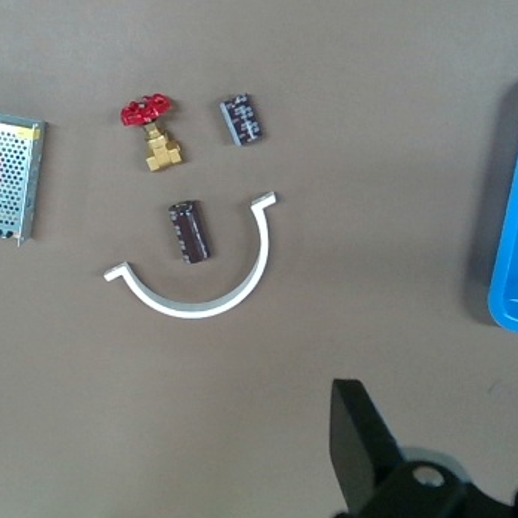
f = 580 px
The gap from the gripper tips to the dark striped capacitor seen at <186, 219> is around 436 mm.
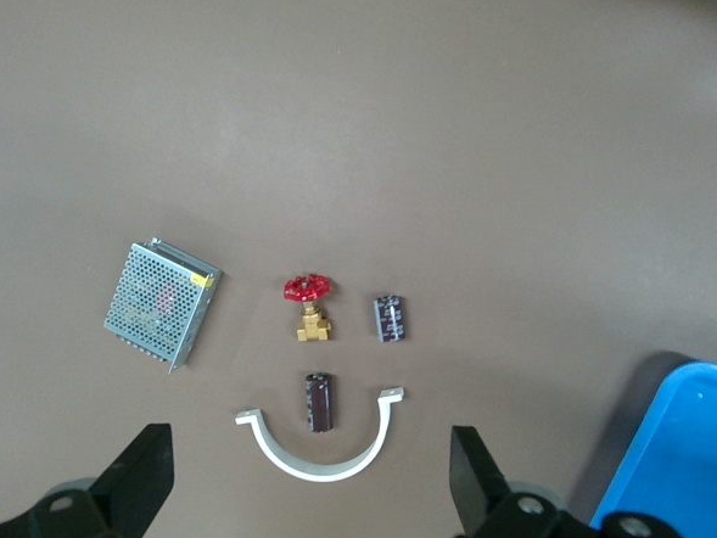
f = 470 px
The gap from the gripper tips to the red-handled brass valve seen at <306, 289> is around 348 mm.
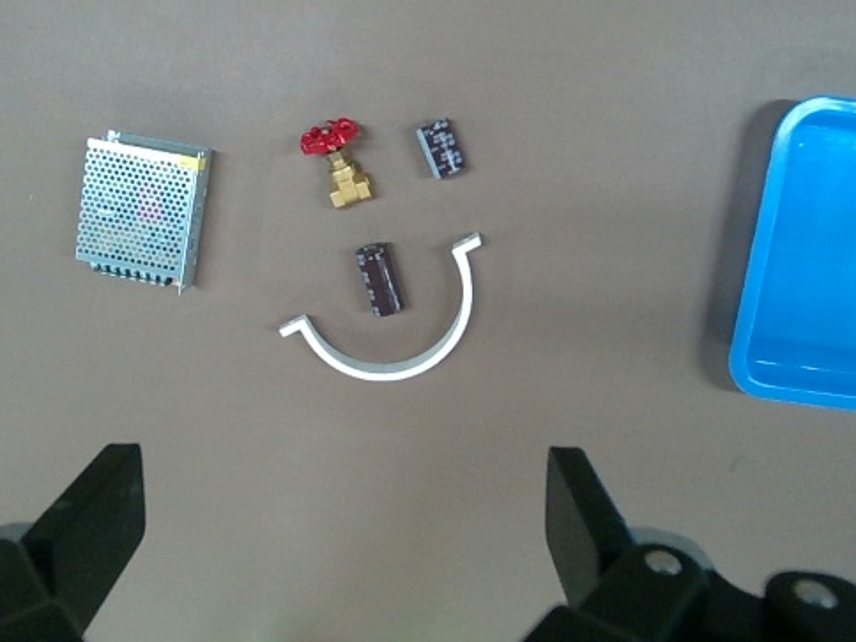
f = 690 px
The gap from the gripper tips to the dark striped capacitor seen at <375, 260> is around 445 mm.
